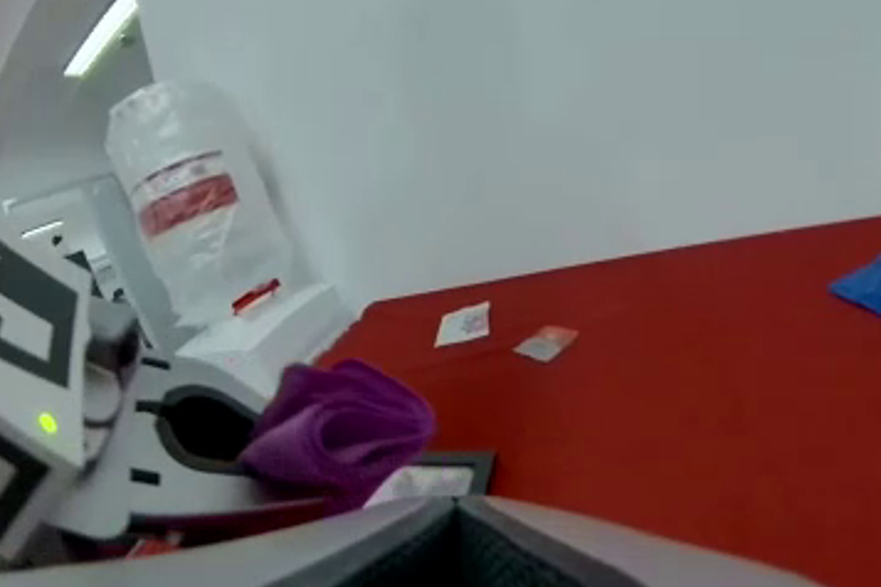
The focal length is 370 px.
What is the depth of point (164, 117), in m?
0.504
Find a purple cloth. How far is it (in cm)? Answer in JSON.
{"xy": [334, 430], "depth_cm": 16.0}
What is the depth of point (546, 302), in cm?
59.2
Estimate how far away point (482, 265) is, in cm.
74.6
